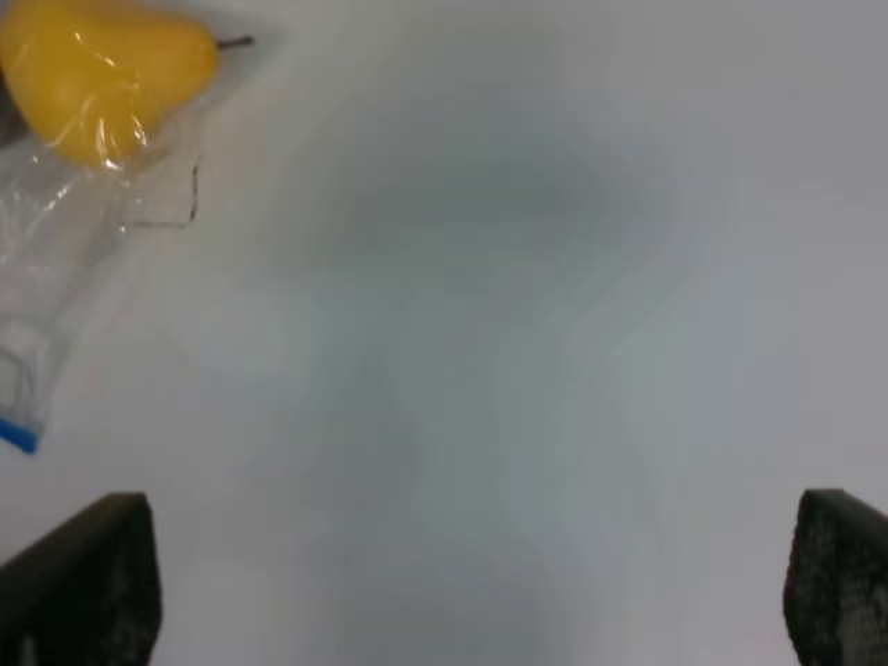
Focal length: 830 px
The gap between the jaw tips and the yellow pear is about thirty-two centimetres.
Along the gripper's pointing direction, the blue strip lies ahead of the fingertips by twenty-two centimetres.
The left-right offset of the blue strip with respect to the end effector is nineteen centimetres to the left.
